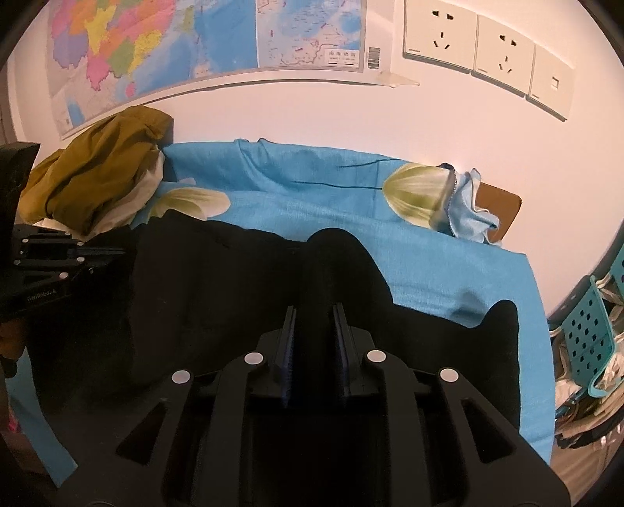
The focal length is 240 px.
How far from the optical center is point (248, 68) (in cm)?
24.5

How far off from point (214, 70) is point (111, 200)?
22.9cm

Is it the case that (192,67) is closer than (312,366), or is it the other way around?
(312,366)

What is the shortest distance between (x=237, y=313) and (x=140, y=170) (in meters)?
0.30

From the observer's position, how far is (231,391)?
0.194ft

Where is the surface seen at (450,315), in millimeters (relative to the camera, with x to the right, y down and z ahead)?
(122, 56, 183)

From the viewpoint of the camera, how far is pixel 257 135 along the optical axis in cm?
32.1

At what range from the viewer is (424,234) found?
24.0cm

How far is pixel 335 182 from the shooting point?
0.32 meters

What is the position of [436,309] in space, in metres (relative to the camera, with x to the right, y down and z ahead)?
(0.110, 0.050, 0.187)

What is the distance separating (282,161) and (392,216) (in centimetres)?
16.9

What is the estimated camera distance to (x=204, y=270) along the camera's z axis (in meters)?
0.16

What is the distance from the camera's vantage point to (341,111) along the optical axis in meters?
0.27

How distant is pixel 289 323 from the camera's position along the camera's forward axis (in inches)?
3.98

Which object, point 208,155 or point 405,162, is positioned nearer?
point 405,162

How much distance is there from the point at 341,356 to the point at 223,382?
42 mm

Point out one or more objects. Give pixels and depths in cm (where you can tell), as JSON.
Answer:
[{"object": "light blue cloth", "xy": [468, 211], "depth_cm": 23.8}, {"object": "teal plastic crate", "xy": [589, 324]}, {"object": "large black garment", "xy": [218, 281], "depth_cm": 15.9}, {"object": "blue flower-print sheet", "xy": [312, 203]}, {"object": "brown board", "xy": [503, 203], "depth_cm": 26.9}]

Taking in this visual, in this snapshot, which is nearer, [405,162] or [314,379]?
[314,379]
